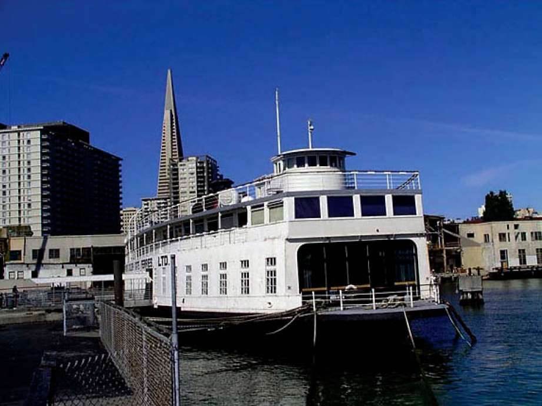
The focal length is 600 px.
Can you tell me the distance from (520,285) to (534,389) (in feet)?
214

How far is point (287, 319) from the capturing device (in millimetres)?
21281

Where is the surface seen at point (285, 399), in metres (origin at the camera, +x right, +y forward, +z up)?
(0.40, 16.98, -5.62)

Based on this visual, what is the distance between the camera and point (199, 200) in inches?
1257

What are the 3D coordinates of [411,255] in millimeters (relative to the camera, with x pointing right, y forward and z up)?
(5852, 24706, -2180)

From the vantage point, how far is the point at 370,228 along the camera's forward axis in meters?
23.4

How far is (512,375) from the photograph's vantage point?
66.0 feet

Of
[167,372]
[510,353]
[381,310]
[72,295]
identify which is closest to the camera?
[167,372]

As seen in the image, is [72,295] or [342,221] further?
[72,295]

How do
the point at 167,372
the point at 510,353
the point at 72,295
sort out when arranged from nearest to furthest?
1. the point at 167,372
2. the point at 510,353
3. the point at 72,295

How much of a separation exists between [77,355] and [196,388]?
4.90 m

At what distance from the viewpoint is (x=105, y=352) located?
15.4 m

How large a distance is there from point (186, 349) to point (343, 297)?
7837 mm

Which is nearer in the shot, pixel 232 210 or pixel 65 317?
pixel 65 317

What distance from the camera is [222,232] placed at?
87.6ft

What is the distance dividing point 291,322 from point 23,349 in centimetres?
886

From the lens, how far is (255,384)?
1867 cm

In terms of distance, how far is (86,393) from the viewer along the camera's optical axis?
9944mm

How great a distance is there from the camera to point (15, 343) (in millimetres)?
21761

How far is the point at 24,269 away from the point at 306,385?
220 ft

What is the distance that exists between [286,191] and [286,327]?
6366 mm

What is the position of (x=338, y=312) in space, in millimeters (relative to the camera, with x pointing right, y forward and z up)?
(2350, 20798, -3813)

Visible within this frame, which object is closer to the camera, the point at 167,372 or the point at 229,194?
the point at 167,372
